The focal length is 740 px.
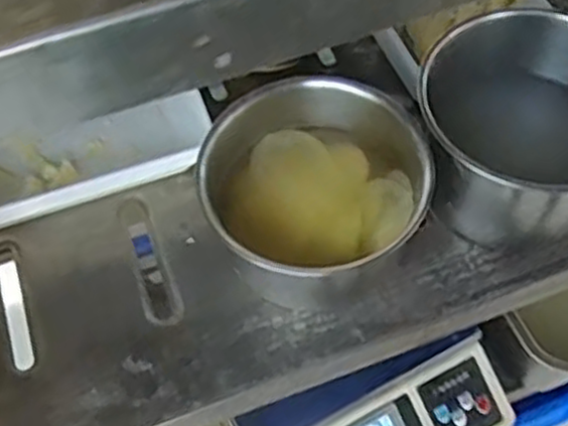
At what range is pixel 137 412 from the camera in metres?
0.555

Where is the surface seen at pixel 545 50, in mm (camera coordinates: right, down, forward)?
(218, -135, 619)

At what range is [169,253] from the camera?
624mm

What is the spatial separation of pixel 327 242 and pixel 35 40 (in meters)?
0.387

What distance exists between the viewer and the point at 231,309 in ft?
1.940

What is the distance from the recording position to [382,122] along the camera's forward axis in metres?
0.580

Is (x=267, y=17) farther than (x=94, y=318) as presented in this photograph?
No

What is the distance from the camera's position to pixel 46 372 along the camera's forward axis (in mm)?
573

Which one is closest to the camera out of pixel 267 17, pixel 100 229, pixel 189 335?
pixel 267 17

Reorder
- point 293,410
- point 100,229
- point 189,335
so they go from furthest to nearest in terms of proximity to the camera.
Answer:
1. point 293,410
2. point 100,229
3. point 189,335

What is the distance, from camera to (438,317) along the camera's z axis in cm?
59.9

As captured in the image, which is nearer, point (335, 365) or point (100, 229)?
point (335, 365)

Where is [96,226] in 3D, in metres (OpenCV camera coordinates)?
(-0.164, 0.011, 0.647)

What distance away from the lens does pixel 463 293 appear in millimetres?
604

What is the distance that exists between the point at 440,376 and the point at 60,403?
48.7cm

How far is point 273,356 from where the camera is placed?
57.4 cm

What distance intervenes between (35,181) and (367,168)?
0.287m

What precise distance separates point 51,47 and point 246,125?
0.385 meters

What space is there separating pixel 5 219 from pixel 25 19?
0.415m

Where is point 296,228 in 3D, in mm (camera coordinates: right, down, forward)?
(10, 12, 591)

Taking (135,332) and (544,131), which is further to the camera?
(544,131)

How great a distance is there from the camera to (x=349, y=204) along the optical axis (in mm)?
594

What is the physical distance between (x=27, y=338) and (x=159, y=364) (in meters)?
0.111
